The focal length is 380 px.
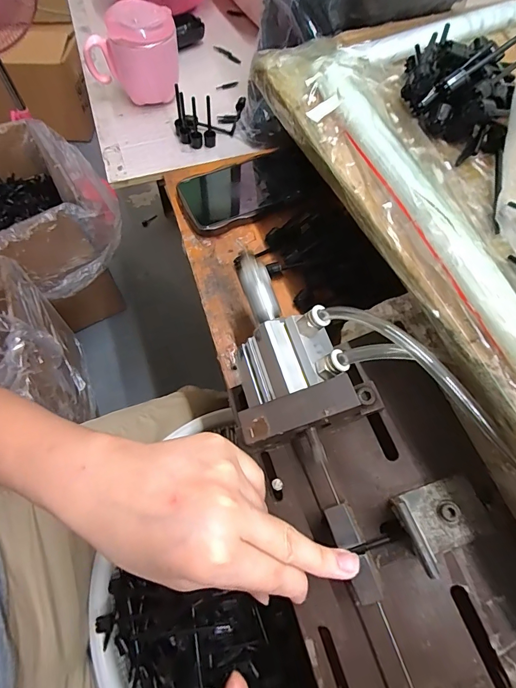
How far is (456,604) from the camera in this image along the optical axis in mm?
253

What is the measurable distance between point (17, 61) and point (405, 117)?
143.9cm

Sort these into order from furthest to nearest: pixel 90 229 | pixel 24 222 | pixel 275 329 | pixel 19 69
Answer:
pixel 19 69 → pixel 90 229 → pixel 24 222 → pixel 275 329

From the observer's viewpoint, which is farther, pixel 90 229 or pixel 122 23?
pixel 90 229

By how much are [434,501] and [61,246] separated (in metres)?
0.805

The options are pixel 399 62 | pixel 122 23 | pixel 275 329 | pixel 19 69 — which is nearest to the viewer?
pixel 275 329

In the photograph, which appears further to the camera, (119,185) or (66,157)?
(66,157)

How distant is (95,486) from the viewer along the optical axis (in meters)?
0.207

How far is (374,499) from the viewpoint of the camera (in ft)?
0.909

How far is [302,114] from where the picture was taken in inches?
11.06

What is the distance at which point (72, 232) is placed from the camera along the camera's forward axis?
0.767 m

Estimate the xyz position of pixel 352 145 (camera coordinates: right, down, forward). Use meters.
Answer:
(0.065, -0.142, 0.262)

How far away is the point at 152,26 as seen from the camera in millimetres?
394

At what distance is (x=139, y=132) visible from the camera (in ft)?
1.492

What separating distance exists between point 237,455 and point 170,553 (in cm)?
6.4

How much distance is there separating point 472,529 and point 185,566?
17.5cm

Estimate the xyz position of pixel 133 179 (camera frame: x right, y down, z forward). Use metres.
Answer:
(-0.150, -0.197, 0.427)

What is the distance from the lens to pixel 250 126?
0.441m

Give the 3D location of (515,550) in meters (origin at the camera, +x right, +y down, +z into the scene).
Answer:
(0.149, 0.118, 0.254)

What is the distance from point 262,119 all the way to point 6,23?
0.726 meters

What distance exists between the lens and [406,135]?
0.869ft

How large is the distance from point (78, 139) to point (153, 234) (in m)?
0.565

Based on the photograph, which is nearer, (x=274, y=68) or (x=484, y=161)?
(x=484, y=161)
